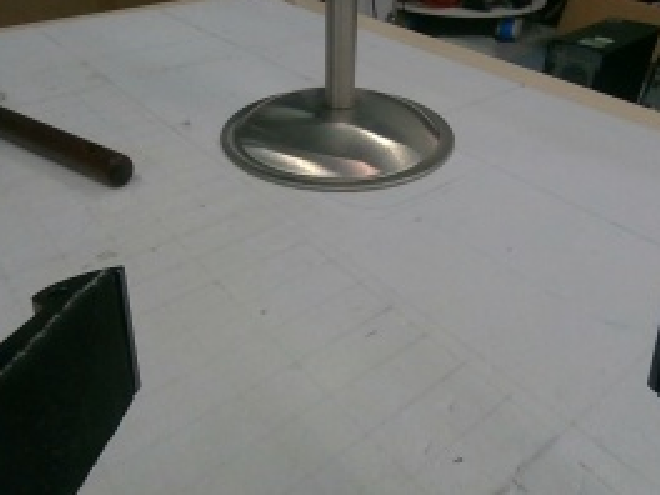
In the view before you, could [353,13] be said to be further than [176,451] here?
Yes

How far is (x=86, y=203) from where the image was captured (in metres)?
0.283

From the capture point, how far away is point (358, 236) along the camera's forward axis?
26.1cm

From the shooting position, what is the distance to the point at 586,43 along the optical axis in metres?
1.555

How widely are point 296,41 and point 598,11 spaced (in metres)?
2.318

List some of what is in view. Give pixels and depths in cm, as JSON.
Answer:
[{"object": "handle", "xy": [56, 143], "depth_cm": 31.0}]

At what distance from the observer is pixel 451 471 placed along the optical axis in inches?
6.34

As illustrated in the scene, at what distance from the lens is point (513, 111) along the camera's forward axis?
387 mm

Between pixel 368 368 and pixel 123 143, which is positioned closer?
pixel 368 368

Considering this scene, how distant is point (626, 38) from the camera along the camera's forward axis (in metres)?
1.626

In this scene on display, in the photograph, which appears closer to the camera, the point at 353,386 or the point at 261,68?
the point at 353,386

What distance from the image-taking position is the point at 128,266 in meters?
0.241

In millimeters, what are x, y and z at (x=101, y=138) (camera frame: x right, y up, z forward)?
(-145, 69, 347)

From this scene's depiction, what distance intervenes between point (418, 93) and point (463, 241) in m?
0.190

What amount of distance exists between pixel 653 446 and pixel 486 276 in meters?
0.092

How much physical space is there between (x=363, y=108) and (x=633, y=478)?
0.858 ft

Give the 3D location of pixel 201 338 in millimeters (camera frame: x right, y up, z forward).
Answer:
(-49, -35, 205)

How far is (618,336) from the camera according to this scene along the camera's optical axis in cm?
20.8
